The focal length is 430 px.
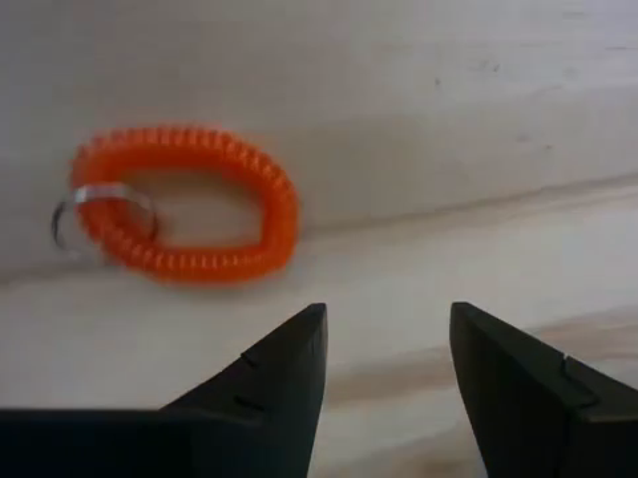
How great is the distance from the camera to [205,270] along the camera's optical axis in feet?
0.399

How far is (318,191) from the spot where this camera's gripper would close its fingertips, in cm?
4.2

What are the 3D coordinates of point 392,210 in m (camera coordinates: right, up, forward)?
(0.023, 0.009, 0.131)

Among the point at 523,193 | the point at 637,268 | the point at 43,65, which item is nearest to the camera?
the point at 43,65

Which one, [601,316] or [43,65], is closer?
[43,65]

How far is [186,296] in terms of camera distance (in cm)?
13.2

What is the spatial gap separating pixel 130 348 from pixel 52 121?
68 mm

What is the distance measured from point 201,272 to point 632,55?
0.144 meters

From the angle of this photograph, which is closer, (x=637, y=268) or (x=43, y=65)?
(x=43, y=65)

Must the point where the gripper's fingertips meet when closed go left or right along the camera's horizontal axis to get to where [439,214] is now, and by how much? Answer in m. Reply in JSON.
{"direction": "right", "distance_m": 0.019}

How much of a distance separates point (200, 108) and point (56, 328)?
3.03 inches

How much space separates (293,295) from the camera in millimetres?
137

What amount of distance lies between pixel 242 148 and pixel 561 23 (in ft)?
0.315

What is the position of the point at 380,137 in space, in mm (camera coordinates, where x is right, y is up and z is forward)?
(18, 29, 121)

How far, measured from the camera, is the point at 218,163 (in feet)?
0.371

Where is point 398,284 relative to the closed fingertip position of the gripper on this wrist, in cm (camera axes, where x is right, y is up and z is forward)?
(0.7, 0.5, 3.3)

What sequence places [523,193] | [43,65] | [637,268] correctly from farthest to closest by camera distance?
[637,268] → [523,193] → [43,65]

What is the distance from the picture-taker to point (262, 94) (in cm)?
11.3

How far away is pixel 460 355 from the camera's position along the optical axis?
9.7cm

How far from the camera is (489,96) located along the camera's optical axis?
0.122 metres

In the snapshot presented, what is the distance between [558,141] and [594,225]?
0.122 feet

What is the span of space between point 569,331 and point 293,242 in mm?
120

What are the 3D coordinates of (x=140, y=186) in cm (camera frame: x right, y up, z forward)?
(-4.6, 1.4, 11.6)

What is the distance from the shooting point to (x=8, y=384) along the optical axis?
13.5 cm

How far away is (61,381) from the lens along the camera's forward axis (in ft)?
0.449

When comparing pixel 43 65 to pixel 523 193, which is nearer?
pixel 43 65

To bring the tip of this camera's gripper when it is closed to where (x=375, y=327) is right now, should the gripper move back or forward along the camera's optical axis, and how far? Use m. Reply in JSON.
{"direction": "forward", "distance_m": 0.039}
